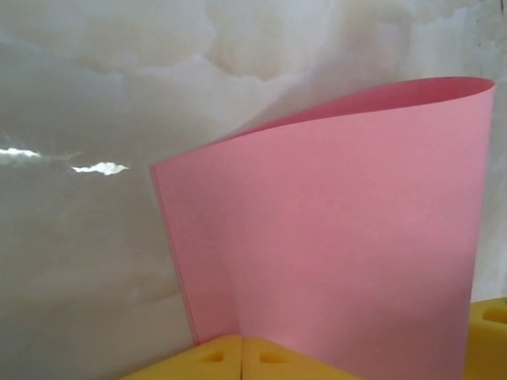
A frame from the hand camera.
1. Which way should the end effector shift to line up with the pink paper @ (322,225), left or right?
Going by the photo, right.
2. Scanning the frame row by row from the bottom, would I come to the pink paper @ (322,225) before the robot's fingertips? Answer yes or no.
No.
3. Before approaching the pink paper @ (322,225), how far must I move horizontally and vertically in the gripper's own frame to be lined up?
Go 1.9 centimeters right and 2.6 centimeters up.
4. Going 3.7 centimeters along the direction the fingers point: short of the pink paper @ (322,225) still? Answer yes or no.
No.
